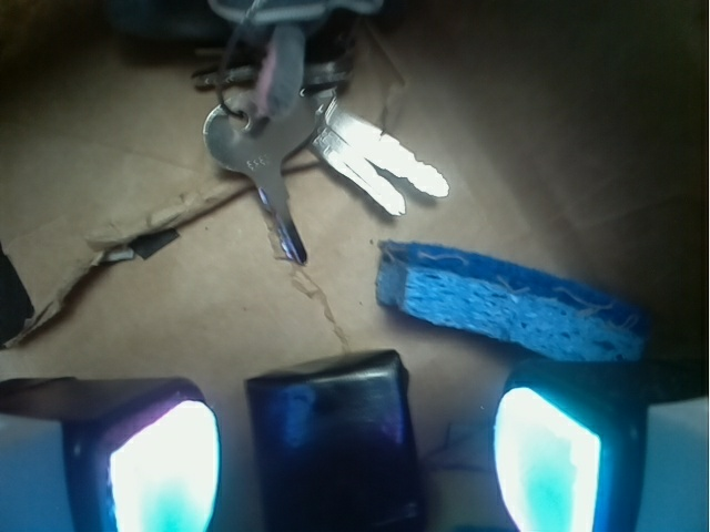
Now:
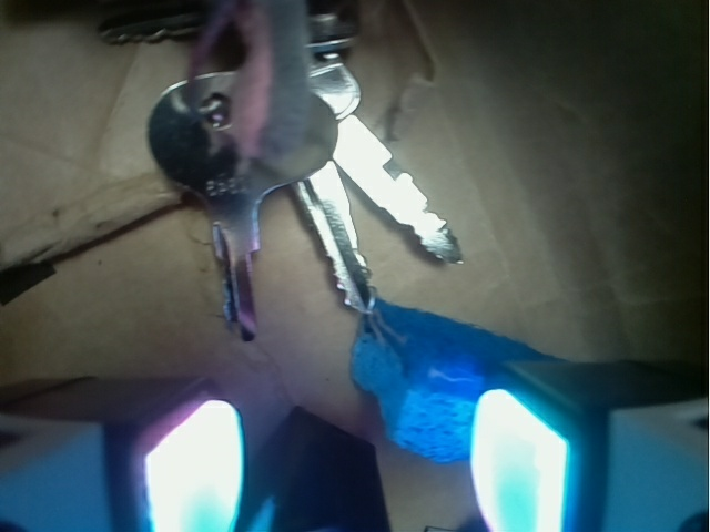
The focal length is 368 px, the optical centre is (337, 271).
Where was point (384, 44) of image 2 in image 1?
[373, 76]
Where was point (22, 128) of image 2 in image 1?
[155, 150]
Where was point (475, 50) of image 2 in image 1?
[435, 69]
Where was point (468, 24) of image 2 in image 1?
[428, 54]
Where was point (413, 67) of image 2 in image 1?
[394, 86]
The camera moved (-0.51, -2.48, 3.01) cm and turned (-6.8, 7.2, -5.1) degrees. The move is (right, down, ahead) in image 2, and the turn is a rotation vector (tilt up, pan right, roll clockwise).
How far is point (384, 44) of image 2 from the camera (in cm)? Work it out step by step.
Match in image 1: (373, 76)
Lens distortion: too large to triangulate
Depth by eye: about 6.2 cm
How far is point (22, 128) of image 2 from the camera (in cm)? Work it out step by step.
Match in image 1: (155, 150)
Lens distortion: too large to triangulate
Depth by eye: about 5.5 cm
